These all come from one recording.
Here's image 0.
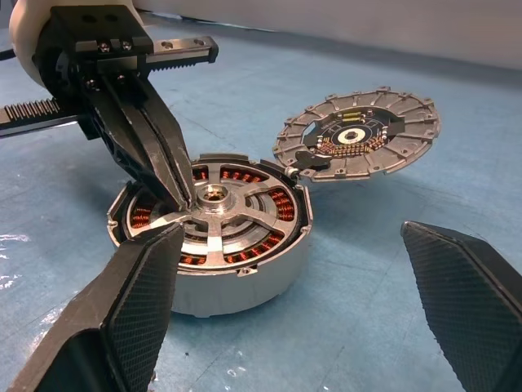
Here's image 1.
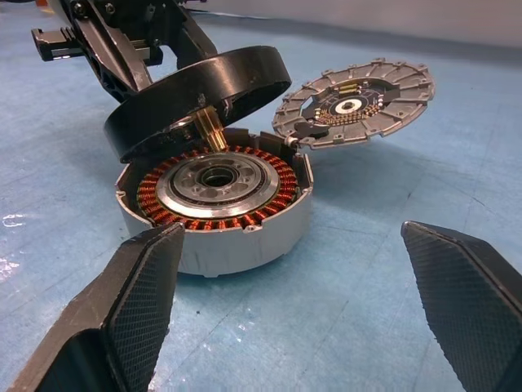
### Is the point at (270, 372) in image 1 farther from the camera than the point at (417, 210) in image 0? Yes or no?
no

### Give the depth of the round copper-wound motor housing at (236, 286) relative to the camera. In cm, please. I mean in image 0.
about 12.4 centimetres

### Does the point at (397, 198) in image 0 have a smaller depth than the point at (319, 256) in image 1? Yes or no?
no

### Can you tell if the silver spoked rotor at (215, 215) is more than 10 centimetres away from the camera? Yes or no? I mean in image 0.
yes

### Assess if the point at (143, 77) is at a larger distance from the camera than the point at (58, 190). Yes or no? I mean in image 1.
no

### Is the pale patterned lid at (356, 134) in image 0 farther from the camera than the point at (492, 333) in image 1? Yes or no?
yes

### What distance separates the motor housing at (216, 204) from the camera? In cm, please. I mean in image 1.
about 14.8 centimetres

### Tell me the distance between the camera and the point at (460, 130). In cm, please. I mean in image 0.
about 28.8 centimetres

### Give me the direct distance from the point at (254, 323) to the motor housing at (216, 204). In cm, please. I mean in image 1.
about 5.4 centimetres

